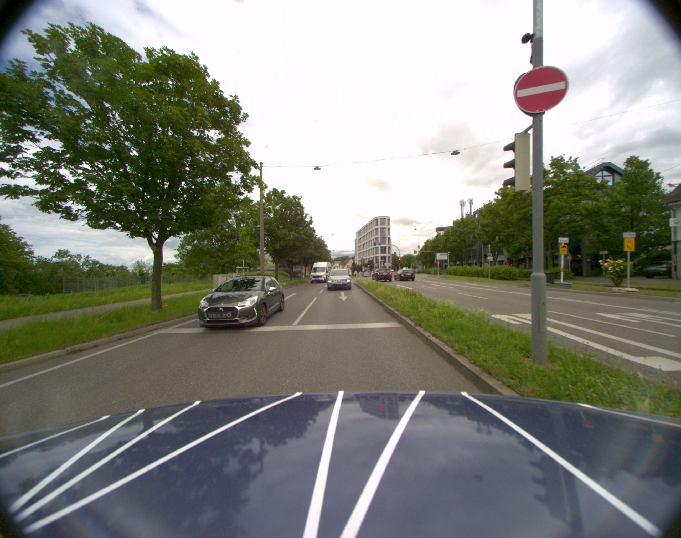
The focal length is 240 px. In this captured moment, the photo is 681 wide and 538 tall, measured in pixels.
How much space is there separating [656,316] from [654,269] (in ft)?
73.0

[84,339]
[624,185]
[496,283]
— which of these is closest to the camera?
[84,339]

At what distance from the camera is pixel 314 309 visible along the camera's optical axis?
10195mm

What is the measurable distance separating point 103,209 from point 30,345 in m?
3.41

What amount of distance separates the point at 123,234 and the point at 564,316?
14.6 meters

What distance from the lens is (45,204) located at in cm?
620

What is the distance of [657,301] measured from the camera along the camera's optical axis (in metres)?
9.87

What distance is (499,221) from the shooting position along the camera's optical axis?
35.5 metres

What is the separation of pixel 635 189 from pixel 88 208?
43.5 meters

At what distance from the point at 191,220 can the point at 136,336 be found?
417 centimetres

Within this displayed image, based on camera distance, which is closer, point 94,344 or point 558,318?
point 94,344

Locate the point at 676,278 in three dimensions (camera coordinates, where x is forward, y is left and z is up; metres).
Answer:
(19.37, -27.12, -0.52)

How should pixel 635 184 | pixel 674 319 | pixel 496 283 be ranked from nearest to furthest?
1. pixel 674 319
2. pixel 496 283
3. pixel 635 184

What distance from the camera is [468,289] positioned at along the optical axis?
56.9ft

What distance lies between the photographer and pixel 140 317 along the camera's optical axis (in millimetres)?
8255

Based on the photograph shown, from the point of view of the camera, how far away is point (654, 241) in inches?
993

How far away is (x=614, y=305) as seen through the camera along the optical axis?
9.70 metres

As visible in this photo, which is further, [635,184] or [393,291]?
[635,184]

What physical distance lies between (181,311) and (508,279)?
28688 mm

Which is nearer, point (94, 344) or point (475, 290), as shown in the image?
point (94, 344)

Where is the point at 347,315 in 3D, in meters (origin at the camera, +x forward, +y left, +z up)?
(8.90, -0.21, -1.61)

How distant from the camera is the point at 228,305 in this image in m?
6.24

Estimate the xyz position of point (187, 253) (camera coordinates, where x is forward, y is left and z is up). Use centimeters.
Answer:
(2865, 1847, 215)
